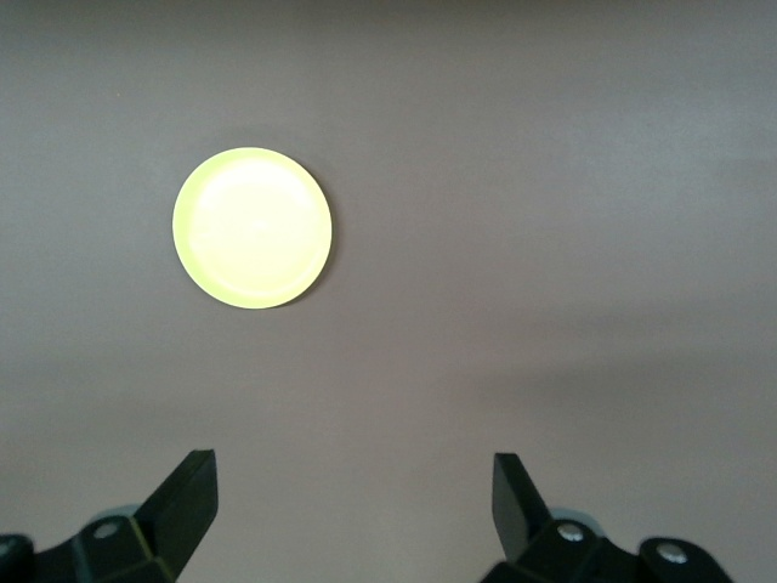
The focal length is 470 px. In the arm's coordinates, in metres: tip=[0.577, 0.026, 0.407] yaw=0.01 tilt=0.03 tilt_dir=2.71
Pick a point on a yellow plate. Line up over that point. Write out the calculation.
Yellow plate: at (251, 219)
Where the gripper would land: (387, 307)
Gap right in the image ≈ -0.158 m
Gap up in the image ≈ 0.108 m
Image right, in the arm's axes = (cos(yaw), sin(yaw)) = (cos(0.01), sin(0.01)) = (1.000, 0.010)
Image up, in the arm's axes = (-sin(yaw), cos(yaw)) = (-0.010, 1.000)
Move = gap right × image right + gap up × image up = -0.158 × (1.000, 0.010) + 0.108 × (-0.010, 1.000) = (-0.159, 0.106) m
New position = tip + move = (0.577, 0.026) + (-0.159, 0.106) = (0.418, 0.132) m
Length of the move = √((-0.159)² + 0.106²) = 0.191 m
Lined up before moving (within 0.02 m)? 0.191 ≥ 0.02, so no
